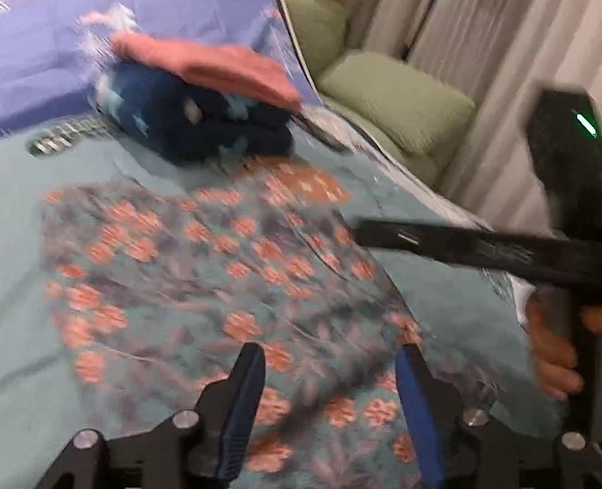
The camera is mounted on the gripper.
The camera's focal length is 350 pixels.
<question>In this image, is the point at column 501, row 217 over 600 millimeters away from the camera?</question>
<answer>yes</answer>
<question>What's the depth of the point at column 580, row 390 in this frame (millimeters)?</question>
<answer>139 millimeters</answer>
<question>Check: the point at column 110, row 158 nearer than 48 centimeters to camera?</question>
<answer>yes</answer>
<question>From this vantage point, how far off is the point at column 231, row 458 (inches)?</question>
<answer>2.8 inches</answer>
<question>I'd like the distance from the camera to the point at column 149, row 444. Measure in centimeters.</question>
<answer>6.5 centimeters</answer>
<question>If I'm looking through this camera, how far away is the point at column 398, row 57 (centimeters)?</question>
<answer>130.2 centimeters</answer>
